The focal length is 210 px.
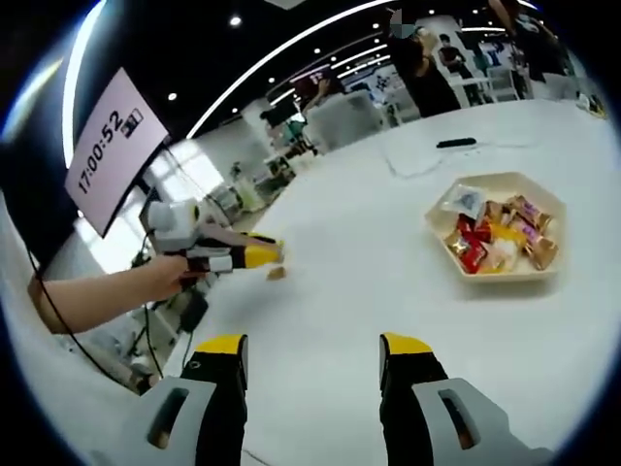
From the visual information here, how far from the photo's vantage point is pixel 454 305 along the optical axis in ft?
0.548

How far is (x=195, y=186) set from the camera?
4067 millimetres

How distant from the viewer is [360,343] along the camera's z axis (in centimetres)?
19.8

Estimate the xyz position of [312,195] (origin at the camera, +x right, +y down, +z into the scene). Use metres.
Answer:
(-0.003, -0.139, 0.628)

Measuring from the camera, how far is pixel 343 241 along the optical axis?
0.360 metres

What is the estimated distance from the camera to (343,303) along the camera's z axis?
0.255 meters

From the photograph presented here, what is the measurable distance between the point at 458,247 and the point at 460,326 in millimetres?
93

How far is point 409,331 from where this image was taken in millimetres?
177

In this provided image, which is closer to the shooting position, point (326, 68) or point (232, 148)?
point (326, 68)

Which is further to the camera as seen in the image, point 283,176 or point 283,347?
point 283,176

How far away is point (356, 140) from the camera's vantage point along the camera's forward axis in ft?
3.977

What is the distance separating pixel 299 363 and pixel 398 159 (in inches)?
21.41

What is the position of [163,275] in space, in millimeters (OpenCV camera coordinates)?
(-216, 50, 235)

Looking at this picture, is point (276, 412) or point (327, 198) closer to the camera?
point (276, 412)

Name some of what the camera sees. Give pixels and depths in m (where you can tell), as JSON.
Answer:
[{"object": "screen", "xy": [105, 144]}, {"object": "table", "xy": [320, 291], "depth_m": 0.293}]

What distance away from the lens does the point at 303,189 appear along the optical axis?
746 mm

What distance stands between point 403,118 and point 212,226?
275.3 centimetres

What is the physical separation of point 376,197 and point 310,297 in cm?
25.5
